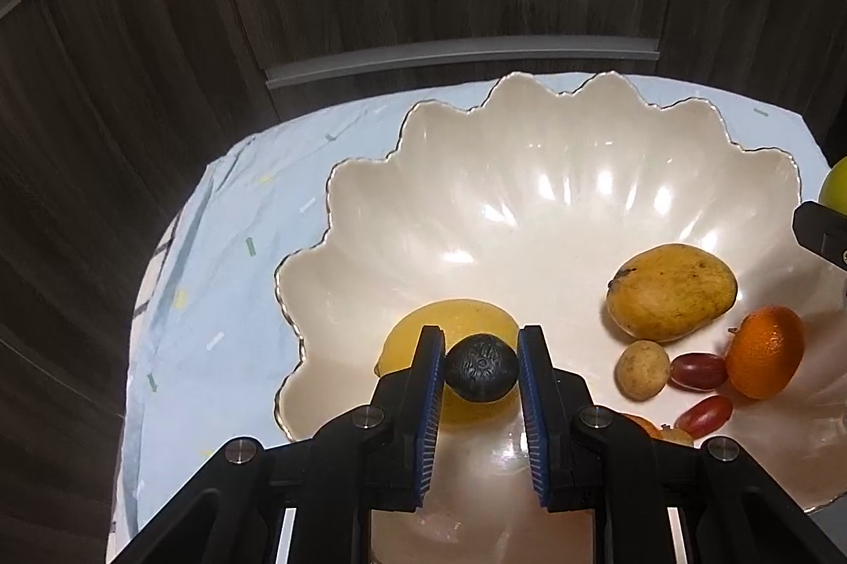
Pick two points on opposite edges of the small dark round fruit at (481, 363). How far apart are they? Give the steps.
True size ≈ 2.0 cm
Endpoints: (481, 333), (481, 403)
Size in the image = 403 - 333 = 70 px
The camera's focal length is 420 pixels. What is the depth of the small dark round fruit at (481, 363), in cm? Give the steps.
Distance = focal length * true size / size in the image = 420 * 2.0 / 70 = 12.0 cm
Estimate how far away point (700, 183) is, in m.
0.234
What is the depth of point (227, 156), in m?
0.316
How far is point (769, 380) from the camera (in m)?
0.153
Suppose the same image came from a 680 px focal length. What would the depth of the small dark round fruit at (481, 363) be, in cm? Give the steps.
Distance = focal length * true size / size in the image = 680 * 2.0 / 70 = 19.4 cm
